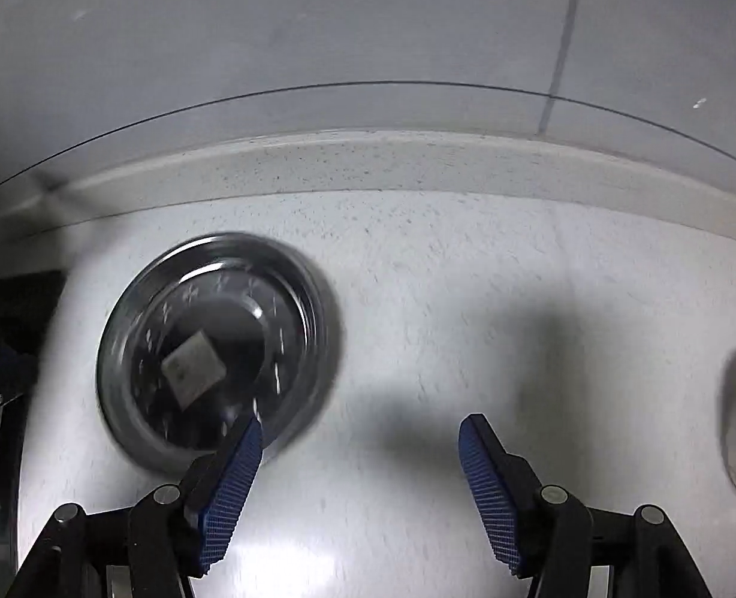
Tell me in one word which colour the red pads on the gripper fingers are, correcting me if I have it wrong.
Blue
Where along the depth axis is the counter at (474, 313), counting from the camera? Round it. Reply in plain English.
As far as I can tell, the counter at (474, 313) is 23 cm from the camera.
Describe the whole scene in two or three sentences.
A shiny round metal dish holding a small pale block sits on the left of a light, speckled surface, with a grey wall behind it. Two black gripper fingers with blue ridged pads reach in from the bottom of the view. Part of another object shows at the right edge, and something dark is at the left edge.
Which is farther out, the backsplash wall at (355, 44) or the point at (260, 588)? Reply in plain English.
Between the backsplash wall at (355, 44) and the point at (260, 588), the greater distance from the camera belongs to the backsplash wall at (355, 44).
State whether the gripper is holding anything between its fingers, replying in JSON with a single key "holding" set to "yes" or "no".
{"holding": "no"}
